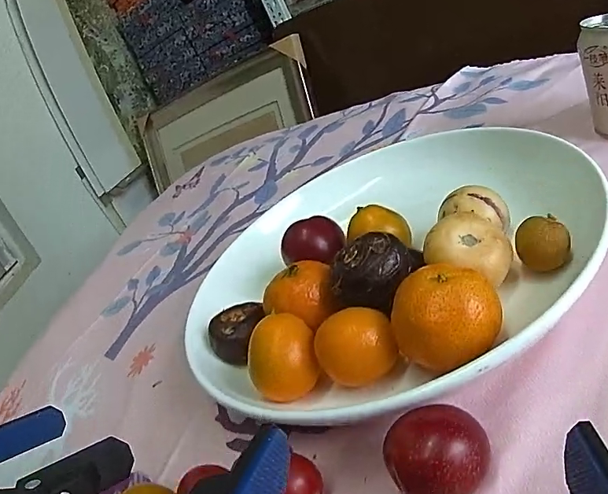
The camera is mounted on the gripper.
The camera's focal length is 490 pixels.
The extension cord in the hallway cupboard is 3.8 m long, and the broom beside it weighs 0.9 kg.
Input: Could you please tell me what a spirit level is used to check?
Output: Whether a surface is level or plumb.
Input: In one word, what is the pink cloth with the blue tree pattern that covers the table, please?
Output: Tablecloth
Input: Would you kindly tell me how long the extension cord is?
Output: 3.8 m
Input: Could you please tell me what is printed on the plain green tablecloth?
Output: It's pink, not plain green, with a tree pattern.
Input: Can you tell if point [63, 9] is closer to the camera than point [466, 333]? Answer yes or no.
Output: No
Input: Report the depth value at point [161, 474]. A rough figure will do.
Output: Approximately 10 inches
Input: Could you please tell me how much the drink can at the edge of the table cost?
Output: The photo can't show that.
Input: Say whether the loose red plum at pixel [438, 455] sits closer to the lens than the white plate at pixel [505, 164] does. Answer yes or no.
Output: Yes
